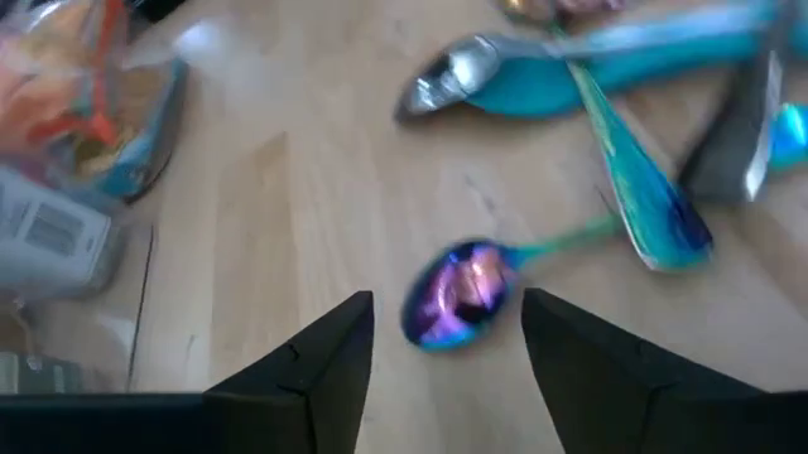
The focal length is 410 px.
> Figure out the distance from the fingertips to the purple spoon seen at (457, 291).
about 0.7 inches
